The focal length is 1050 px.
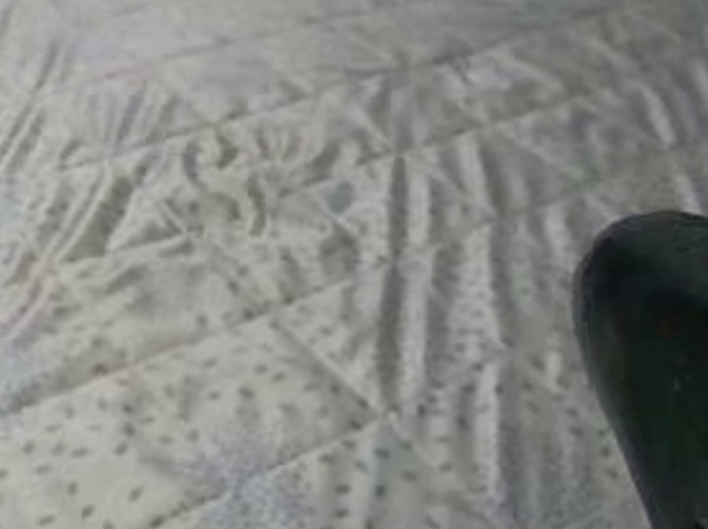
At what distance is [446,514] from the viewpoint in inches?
20.73

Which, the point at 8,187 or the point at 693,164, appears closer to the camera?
the point at 8,187

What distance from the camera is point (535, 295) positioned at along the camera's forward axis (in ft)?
2.195

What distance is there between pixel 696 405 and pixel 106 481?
1.493 ft

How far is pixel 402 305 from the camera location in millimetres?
642

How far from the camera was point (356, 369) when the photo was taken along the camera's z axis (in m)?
0.593

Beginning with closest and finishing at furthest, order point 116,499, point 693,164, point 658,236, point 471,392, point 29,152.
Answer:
point 658,236 → point 116,499 → point 471,392 → point 29,152 → point 693,164

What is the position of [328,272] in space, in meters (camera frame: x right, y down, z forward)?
(-0.018, 0.005, 0.654)

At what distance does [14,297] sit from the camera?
59.1 cm

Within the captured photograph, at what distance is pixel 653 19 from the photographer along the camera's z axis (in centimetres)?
101.4

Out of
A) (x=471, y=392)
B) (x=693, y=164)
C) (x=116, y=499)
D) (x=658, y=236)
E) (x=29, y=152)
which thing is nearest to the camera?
(x=658, y=236)

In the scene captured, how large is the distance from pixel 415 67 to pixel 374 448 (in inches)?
16.39

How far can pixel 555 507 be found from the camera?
21.34 inches

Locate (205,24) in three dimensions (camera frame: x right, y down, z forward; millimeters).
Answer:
(-129, -208, 885)

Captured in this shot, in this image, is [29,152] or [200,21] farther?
[200,21]

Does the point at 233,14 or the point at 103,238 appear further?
the point at 233,14

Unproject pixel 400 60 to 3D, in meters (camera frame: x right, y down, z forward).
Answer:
(0.036, -0.172, 0.883)

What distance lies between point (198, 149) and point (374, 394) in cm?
25.0

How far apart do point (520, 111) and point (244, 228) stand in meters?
0.278

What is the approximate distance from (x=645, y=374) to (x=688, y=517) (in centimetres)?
1.2

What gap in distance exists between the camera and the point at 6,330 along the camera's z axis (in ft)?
1.869

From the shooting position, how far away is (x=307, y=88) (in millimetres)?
824

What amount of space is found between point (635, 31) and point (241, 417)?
23.95 inches
